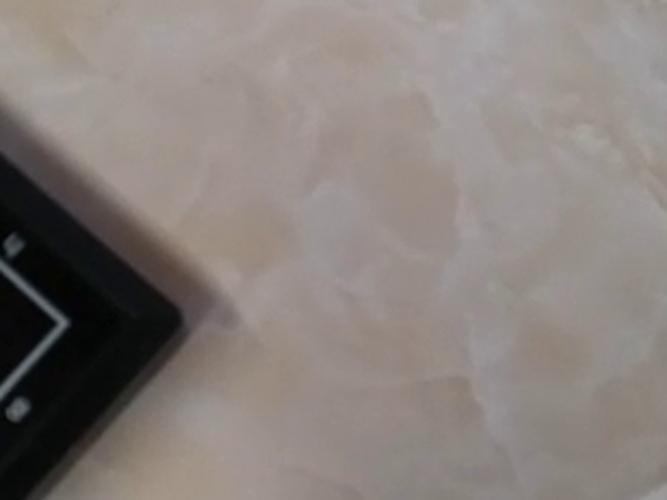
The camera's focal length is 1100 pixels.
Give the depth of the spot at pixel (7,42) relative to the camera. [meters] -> Estimated at 0.211 m.
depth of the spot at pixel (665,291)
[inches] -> It's roughly 8.4 in from the lens.
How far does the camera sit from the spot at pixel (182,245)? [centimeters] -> 20.5 cm, roughly.
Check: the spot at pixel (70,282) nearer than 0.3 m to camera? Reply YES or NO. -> YES
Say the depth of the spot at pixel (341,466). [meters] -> 0.198 m.
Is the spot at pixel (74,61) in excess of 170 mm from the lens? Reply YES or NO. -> YES
